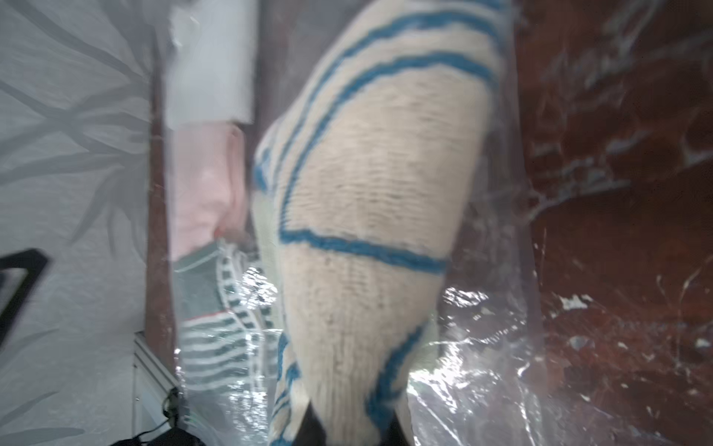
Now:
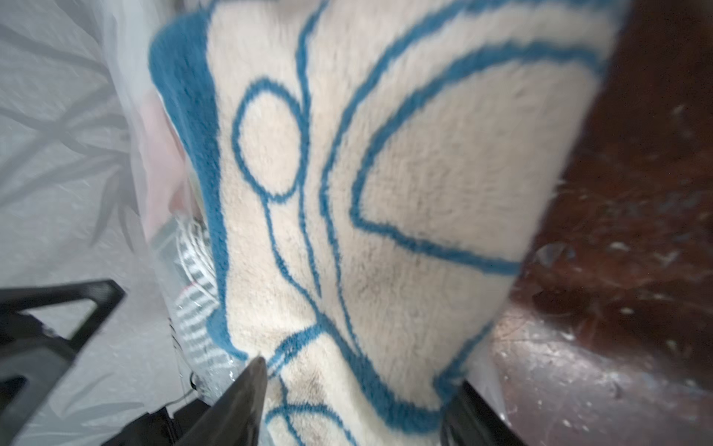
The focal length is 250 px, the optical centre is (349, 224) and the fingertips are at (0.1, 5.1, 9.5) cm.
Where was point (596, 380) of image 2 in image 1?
[601, 428]
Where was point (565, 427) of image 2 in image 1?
out of view
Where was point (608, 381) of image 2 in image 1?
[609, 430]
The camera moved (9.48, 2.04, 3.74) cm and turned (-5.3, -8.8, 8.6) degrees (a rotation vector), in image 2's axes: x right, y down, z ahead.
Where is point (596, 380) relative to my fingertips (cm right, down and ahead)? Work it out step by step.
Match in image 1: (601, 428)
Lens distortion: small
Corrected for the turn = (601, 428) rotated by (5.3, 8.8, -8.6) degrees = (703, 381)
Disparity in x = 703 - 596 = 107 px
Pixels from centre = 703 - 349 = 354 px
Depth = (focal length × move right - pixels from centre × move ahead) / disparity = (250 × 9.48 - 354 × 3.74) / 107 = (2370 - 1323.96) / 107 = 1046.04 / 107 = 9.8 cm
Right of the camera ≈ 9.7 cm
Down from the camera ≈ 5.7 cm
From the fingertips = (right, down, depth) - fingertips = (9.7, 5.7, 9.8) - (0.1, 5.1, 9.5) = (9.6, 0.6, 0.3) cm
If I closed now, would that point be between the fingertips? no
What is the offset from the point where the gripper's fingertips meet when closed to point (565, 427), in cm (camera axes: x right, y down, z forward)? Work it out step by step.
Match in image 1: out of view, so can't triangulate
Estimated depth ≈ 10.7 cm
Right of the camera ≈ 9.3 cm
Down from the camera ≈ 8.1 cm
From the fingertips = (right, down, depth) - fingertips = (9.3, 8.1, 10.7) - (0.1, 5.1, 9.5) = (9.2, 3.0, 1.2) cm
If I closed now, would that point be between the fingertips? no
